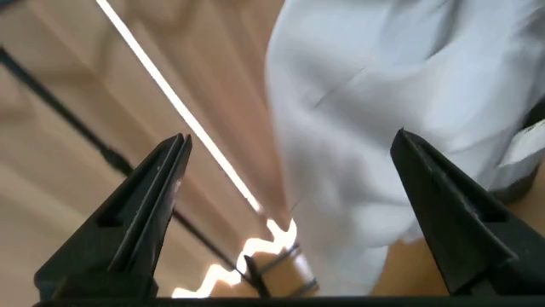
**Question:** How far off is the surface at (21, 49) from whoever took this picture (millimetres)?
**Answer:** ~560 millimetres.

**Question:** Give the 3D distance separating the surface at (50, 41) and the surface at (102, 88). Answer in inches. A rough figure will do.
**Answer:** ~5 inches.

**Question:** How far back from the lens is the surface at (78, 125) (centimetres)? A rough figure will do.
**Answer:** ~50 centimetres.

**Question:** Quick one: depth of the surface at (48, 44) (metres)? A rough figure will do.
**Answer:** ~0.59 metres.

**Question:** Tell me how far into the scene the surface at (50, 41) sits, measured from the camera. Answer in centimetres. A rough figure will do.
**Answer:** ~59 centimetres.

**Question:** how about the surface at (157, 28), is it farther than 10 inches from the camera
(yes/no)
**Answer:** Yes.

